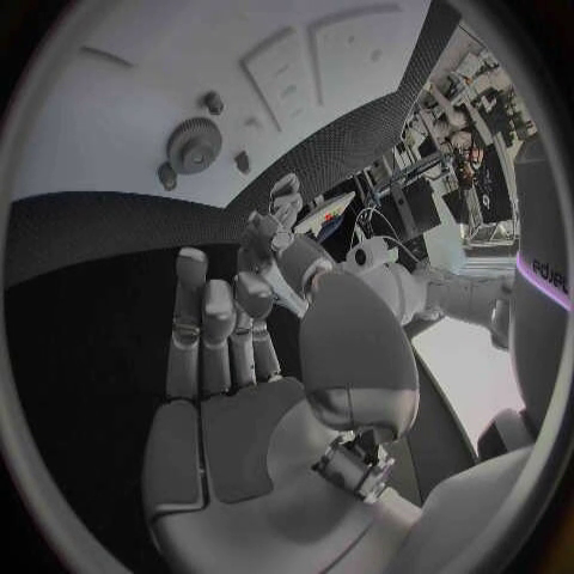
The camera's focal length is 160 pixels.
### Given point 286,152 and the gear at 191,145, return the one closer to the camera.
The gear at 191,145

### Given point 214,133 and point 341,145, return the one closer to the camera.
Point 214,133

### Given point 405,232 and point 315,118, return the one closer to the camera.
Point 315,118

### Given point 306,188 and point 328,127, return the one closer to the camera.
Point 328,127

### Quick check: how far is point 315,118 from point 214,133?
0.155 metres

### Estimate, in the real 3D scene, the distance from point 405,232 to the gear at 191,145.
1.300 metres

